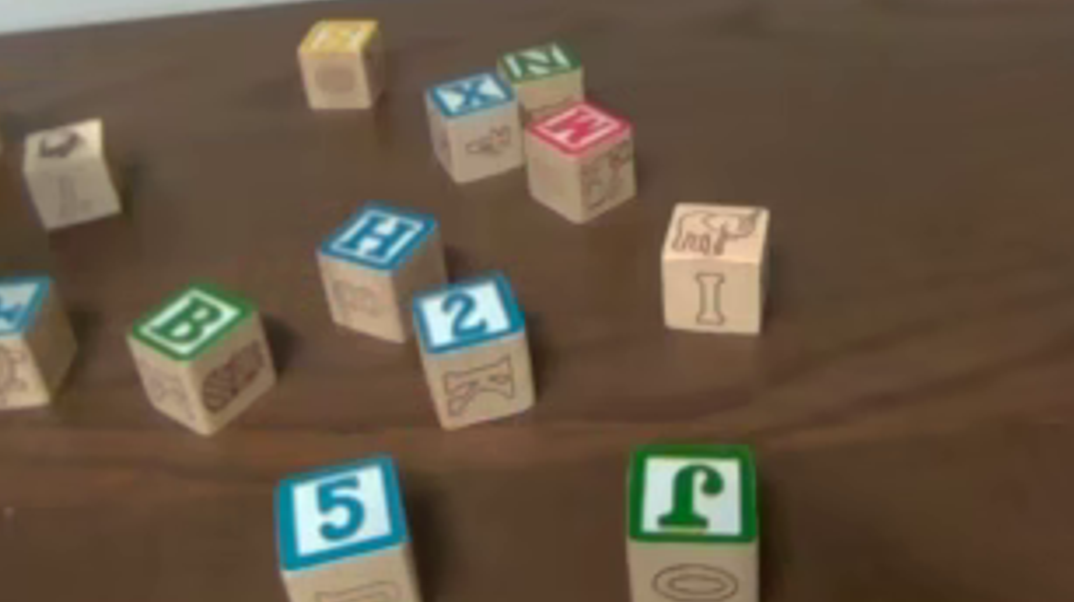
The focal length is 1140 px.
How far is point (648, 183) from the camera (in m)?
0.439
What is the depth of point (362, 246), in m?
0.370
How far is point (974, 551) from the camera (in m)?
0.283
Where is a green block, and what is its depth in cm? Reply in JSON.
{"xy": [690, 484], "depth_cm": 27.2}
